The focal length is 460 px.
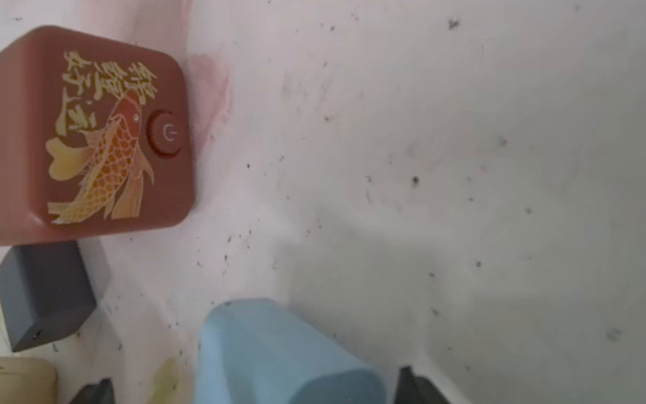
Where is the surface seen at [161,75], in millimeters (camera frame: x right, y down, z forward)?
(-55, -40, 145)

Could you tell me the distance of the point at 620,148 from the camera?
9.7 cm

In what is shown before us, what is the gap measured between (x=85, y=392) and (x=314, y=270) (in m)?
0.07

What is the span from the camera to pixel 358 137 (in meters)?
0.12

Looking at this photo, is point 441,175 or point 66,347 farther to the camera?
point 66,347

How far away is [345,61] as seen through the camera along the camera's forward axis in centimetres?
12.5

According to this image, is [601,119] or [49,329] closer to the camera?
[601,119]

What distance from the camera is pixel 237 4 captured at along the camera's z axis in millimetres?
144

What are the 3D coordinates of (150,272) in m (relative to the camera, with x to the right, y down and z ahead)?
(-0.067, 0.025, 0.173)

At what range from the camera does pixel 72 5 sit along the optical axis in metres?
0.20

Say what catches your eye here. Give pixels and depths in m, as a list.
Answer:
- dark grey adapter (43,304): 0.175 m
- pink mat (521,24): 0.104 m
- red cube socket (74,131): 0.117 m

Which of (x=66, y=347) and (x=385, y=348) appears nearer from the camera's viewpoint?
(x=385, y=348)

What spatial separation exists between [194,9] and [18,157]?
0.08 metres

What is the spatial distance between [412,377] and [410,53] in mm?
68

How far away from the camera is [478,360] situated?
4.45 inches

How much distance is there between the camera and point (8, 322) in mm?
180

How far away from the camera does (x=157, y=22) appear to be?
16.5cm

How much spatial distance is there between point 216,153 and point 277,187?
28 mm
